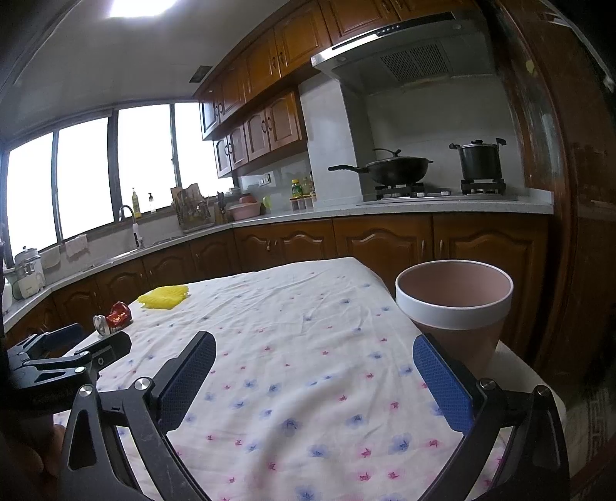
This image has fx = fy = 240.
Roughly how far is the spot at pixel (445,340) from the spot at pixel (200,352) in the actual scene (centimeters)? Spell it out. twenty-eight centimetres
depth of the spot at pixel (178,447)
Answer in centimeters. Spell it out. thirteen centimetres
Tell me the distance between the camera and the spot at pixel (192,171). Answer in centimeters. Spell it out. one hundred ninety-five centimetres
Distance from the spot at pixel (189,164) to the spot at pixel (336,202) (centimeters)? Spell it out. one hundred fifty-six centimetres
Work out how far the spot at pixel (317,143) is from the camera's viewpoint. Answer in centimeters. Spell it out. one hundred twenty-nine centimetres
